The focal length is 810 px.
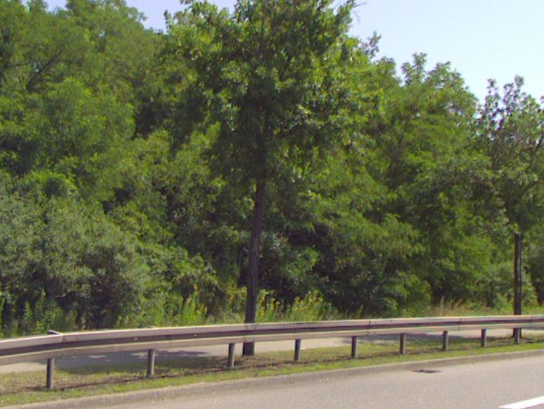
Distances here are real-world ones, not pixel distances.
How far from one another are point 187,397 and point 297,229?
1598cm

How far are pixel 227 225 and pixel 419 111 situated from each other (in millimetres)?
9374

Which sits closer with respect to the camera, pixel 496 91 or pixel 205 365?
pixel 205 365

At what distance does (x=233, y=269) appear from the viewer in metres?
24.1

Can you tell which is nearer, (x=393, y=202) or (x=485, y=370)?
(x=485, y=370)

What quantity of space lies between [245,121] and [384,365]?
5268 mm

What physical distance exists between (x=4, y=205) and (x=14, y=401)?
9.58 m

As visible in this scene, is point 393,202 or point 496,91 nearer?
point 496,91

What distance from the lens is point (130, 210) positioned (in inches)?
979

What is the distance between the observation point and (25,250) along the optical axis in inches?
671

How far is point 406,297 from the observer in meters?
30.6

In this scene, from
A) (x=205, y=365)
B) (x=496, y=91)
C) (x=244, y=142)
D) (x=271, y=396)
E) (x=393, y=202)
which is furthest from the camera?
(x=393, y=202)

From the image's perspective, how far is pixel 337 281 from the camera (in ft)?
92.0

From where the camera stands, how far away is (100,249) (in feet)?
61.0

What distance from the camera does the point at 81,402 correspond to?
9.72 m

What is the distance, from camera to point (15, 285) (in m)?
17.3

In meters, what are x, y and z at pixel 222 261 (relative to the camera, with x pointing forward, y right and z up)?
(25.06, -1.51, -1.65)

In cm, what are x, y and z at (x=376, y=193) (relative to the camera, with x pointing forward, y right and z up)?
(2728, 315, 28)

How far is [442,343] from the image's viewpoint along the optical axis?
2091 centimetres

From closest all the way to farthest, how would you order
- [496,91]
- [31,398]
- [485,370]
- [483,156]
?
1. [31,398]
2. [485,370]
3. [483,156]
4. [496,91]

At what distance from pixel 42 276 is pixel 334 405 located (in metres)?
9.61

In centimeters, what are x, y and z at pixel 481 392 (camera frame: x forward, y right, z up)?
(1293, 304, -271)

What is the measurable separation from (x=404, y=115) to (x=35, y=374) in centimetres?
2107
